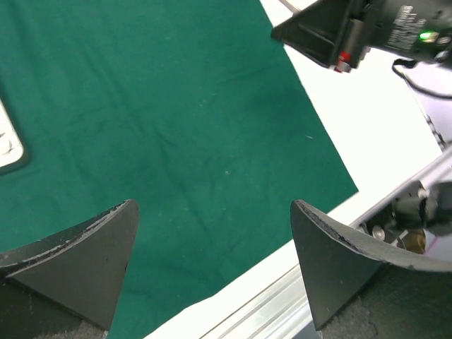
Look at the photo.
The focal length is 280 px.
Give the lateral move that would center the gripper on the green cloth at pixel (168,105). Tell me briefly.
8.7 centimeters to the left, roughly.
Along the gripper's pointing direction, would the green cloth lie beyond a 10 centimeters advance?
Yes
